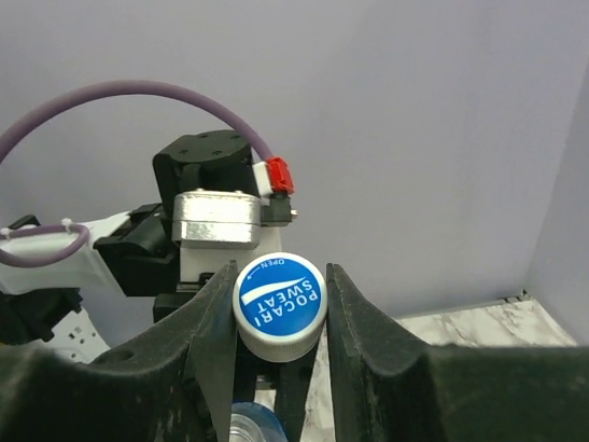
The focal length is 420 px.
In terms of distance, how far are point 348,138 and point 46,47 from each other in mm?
460

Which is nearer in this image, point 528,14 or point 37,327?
point 37,327

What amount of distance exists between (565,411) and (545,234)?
1.000 metres

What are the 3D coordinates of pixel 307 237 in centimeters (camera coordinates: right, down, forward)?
(2.5, 3.2, 80.5)

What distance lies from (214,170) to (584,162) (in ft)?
2.496

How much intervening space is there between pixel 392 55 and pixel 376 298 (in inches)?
19.81

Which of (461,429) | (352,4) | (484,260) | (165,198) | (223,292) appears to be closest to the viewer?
(461,429)

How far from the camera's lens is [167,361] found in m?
0.069

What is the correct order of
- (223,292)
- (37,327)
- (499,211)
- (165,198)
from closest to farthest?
(223,292) < (165,198) < (37,327) < (499,211)

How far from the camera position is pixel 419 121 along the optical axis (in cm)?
71.7

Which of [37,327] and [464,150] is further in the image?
[464,150]

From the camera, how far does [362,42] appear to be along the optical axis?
0.633m

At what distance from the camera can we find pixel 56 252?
39.7 cm

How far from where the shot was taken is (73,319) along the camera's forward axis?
52.5cm

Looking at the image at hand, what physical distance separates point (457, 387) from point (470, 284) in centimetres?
100.2

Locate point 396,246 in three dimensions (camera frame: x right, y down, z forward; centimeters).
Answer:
(20.8, 5.1, 85.2)

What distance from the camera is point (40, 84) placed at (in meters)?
0.597

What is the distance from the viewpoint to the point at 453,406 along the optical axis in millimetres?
31

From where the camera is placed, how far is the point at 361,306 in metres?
0.103

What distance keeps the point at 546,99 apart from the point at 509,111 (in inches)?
2.76

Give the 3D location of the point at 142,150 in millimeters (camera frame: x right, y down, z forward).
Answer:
(-239, -111, 668)

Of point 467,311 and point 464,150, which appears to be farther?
point 467,311

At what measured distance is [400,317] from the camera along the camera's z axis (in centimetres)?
93.9
